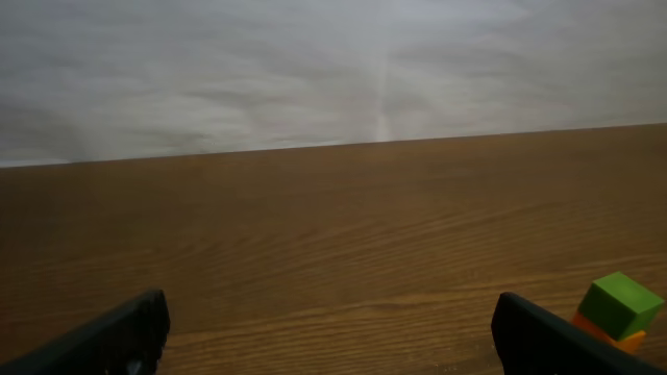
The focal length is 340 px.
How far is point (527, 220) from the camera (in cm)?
45.1
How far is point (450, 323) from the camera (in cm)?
30.3
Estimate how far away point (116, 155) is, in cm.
59.0
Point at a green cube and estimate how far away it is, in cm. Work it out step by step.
Position in the image: (619, 305)
Opposite edges: (603, 329), (635, 282)
Size in the image = √((635 − 603)² + (329 − 282)²) = 57 px
True size ≈ 3.7 cm
Depth = focal length × true size / size in the image = 340 × 3.7 / 57 = 22.1 cm
